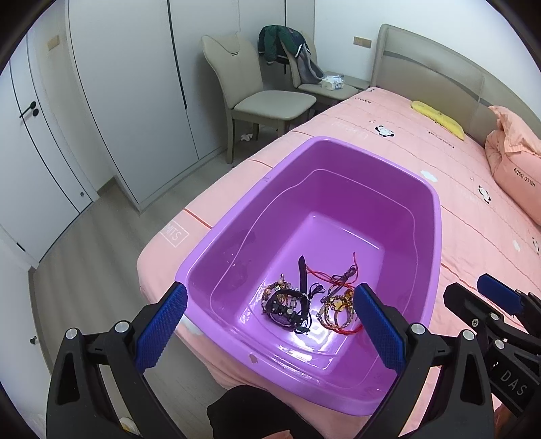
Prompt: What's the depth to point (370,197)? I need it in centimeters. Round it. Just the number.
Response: 37

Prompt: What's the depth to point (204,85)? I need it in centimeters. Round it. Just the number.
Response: 99

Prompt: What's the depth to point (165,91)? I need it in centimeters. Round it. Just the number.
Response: 83

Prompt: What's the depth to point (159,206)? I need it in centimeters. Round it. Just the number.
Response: 119

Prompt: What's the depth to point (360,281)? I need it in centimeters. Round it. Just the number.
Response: 37

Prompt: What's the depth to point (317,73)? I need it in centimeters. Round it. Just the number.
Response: 116

